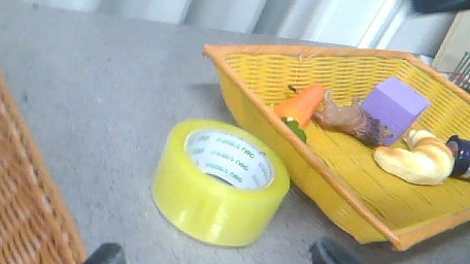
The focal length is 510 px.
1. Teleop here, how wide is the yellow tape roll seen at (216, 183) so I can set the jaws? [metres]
0.101
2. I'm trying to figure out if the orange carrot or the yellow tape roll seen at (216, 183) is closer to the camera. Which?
yellow tape roll
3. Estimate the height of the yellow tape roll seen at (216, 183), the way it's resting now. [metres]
0.051
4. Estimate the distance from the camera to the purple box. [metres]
0.626
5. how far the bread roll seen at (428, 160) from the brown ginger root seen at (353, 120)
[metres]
0.096
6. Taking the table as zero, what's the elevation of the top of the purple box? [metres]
0.064
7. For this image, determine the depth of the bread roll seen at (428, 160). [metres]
0.589
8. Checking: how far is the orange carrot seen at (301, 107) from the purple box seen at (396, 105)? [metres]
0.136
